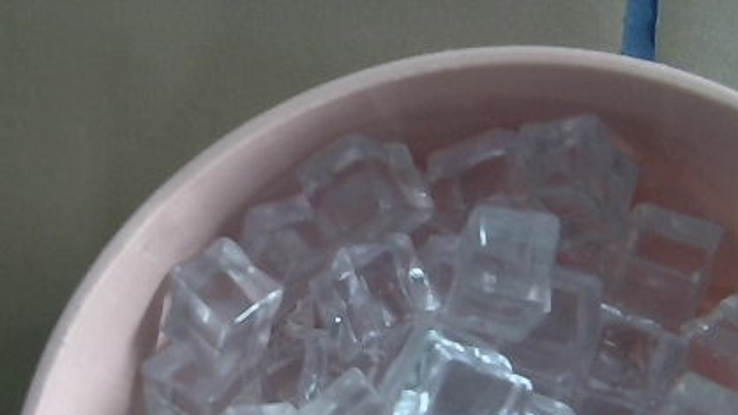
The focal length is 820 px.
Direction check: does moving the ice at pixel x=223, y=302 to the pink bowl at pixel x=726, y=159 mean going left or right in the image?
right

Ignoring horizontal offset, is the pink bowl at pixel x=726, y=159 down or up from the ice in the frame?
up

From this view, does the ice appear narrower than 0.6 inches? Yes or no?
no

